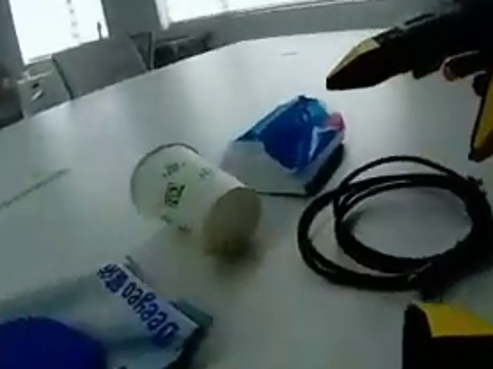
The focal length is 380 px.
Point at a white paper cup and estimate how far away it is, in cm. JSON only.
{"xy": [179, 190], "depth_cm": 25.9}
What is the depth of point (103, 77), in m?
1.61
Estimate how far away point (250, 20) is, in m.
2.57
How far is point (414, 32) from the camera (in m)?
0.22
